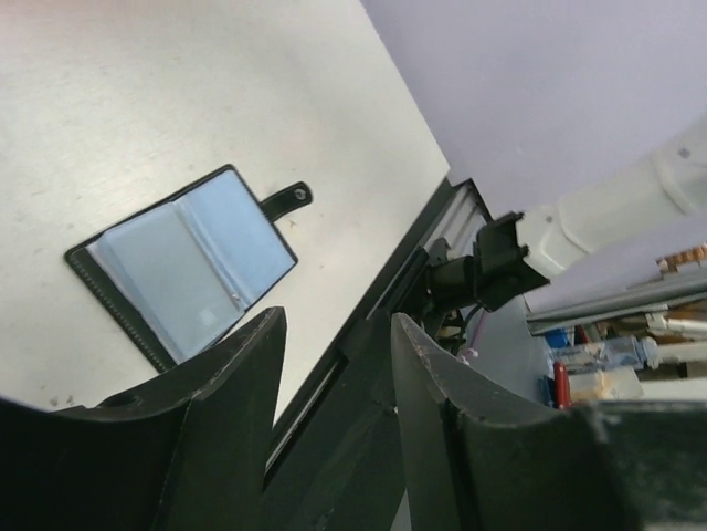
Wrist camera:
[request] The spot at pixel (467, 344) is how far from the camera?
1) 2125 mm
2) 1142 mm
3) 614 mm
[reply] 3
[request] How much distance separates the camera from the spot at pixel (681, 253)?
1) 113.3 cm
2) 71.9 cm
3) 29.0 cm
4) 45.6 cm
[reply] 2
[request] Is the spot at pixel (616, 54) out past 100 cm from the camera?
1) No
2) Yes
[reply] 1
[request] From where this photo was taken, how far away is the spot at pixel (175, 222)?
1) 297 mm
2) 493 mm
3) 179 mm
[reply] 1
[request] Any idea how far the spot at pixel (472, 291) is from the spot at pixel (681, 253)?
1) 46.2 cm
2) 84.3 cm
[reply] 1
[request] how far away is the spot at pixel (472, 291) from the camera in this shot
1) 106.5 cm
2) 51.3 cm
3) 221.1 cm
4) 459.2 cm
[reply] 2
